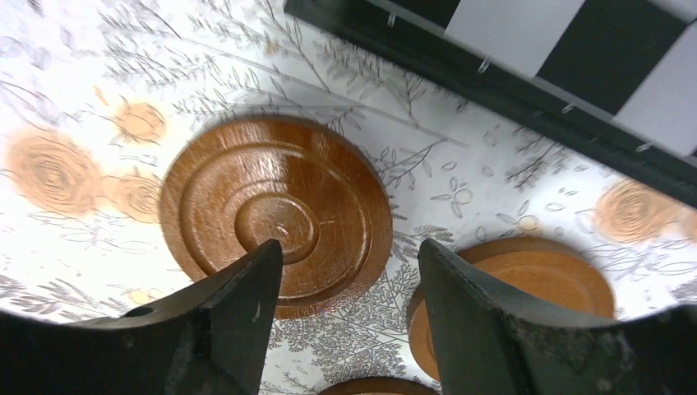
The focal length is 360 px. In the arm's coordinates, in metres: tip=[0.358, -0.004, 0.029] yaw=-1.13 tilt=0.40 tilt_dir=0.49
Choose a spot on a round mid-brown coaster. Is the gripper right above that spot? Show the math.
Round mid-brown coaster: pixel (270, 178)
Where the gripper would land: (351, 222)
Gap right in the picture ≈ -0.036 m
Gap up in the picture ≈ 0.020 m
Picture right, in the arm's axes = (cos(yaw), sin(yaw)) = (cos(-1.13), sin(-1.13)) = (0.427, -0.904)
Picture up, in the arm's axes = (-sin(yaw), cos(yaw)) = (0.904, 0.427)
Move = gap right × picture right + gap up × picture up = -0.036 × (0.427, -0.904) + 0.020 × (0.904, 0.427) = (0.003, 0.041) m
Goal = tip + move = (0.358, -0.004) + (0.003, 0.041) = (0.361, 0.037) m
Length of the move = √(0.003² + 0.041²) = 0.041 m
Lined up (within 0.02 m)? 0.041 ≥ 0.02, so no
